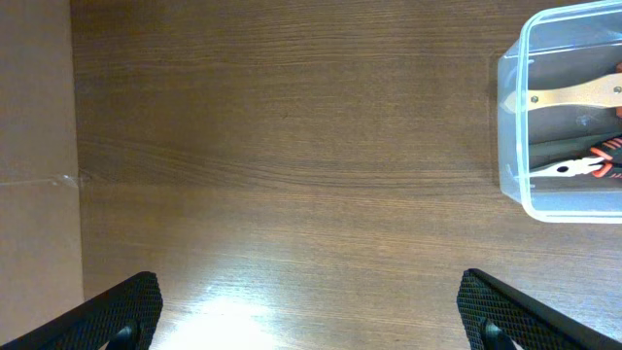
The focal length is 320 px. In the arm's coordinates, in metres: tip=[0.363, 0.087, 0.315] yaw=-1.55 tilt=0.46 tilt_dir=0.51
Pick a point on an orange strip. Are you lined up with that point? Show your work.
Orange strip: at (599, 152)
Where the gripper would land: (369, 190)
Error right in the image ≈ 0.245 m
Error up in the image ≈ 0.051 m
Image right, in the arm's axes = (cos(yaw), sin(yaw)) = (cos(-1.55), sin(-1.55)) = (0.021, -1.000)
Image up, in the arm's axes = (-sin(yaw), cos(yaw)) = (1.000, 0.021)
Move = error right × image right + error up × image up = 0.245 × (0.021, -1.000) + 0.051 × (1.000, 0.021) = (0.056, -0.244) m
New position = tip + move = (0.363, 0.087) + (0.056, -0.244) = (0.419, -0.157) m
Distance to move = √(0.056² + (-0.244)²) = 0.250 m
Lined up (within 0.02 m)? 0.250 ≥ 0.02, so no
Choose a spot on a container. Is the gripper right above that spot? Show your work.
Container: at (565, 52)
Where the gripper would land: (369, 190)
Error right in the image ≈ 0.214 m
Error up in the image ≈ 0.162 m
Image right, in the arm's axes = (cos(yaw), sin(yaw)) = (cos(-1.55), sin(-1.55)) = (0.021, -1.000)
Image up, in the arm's axes = (-sin(yaw), cos(yaw)) = (1.000, 0.021)
Move = error right × image right + error up × image up = 0.214 × (0.021, -1.000) + 0.162 × (1.000, 0.021) = (0.166, -0.211) m
New position = tip + move = (0.363, 0.087) + (0.166, -0.211) = (0.529, -0.124) m
Distance to move = √(0.166² + (-0.211)²) = 0.268 m
Lined up (within 0.02 m)? 0.268 ≥ 0.02, so no
